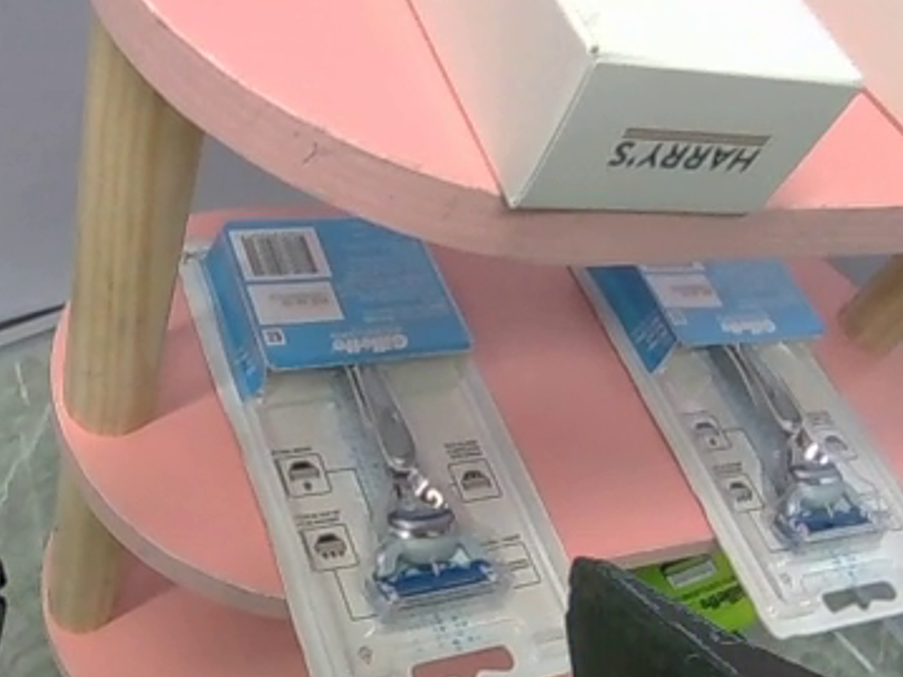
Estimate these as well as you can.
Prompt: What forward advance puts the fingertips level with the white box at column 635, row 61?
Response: 65mm

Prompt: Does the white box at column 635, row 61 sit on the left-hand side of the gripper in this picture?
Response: no

